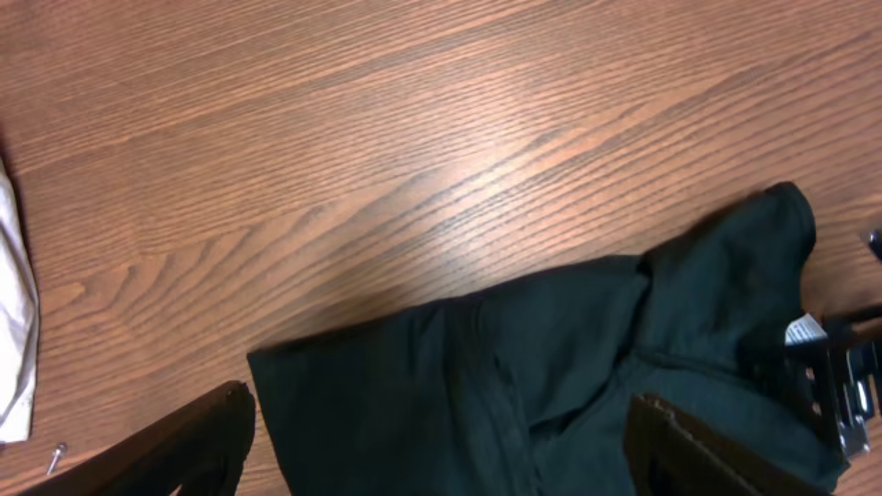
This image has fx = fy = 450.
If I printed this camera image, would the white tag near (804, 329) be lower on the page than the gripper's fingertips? No.
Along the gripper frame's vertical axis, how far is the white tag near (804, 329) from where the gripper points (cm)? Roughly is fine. Go 10 cm down.
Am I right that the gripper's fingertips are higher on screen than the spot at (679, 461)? Yes.
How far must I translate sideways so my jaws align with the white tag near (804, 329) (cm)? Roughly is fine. That's 23 cm to the right.
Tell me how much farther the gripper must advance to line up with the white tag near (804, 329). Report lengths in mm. Around 163 mm forward.
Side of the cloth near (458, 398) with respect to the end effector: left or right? Looks like right.
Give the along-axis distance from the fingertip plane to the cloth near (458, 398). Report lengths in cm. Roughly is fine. Around 17 cm forward.
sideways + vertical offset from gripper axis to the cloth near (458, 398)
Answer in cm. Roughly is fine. Shift 1 cm to the right and 17 cm down.
